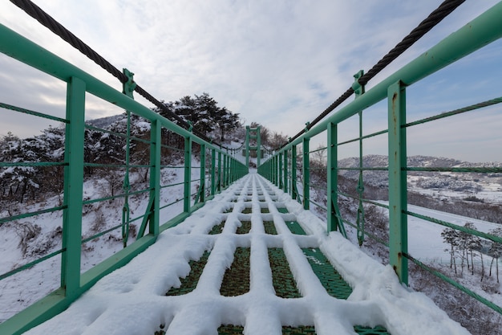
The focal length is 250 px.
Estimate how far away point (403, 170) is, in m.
1.354
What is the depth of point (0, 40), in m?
0.995
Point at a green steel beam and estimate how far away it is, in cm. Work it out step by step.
Position in the image: (72, 188)
Edge pixels: (70, 299), (75, 79)
Apparent span = √((75 - 70)² + (299 - 79)²) = 220 px
Physical span ≈ 109.0 cm
Depth = focal length × physical span / apparent span = 250 × 109.0 / 220 = 123.9 cm
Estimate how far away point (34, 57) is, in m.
1.118
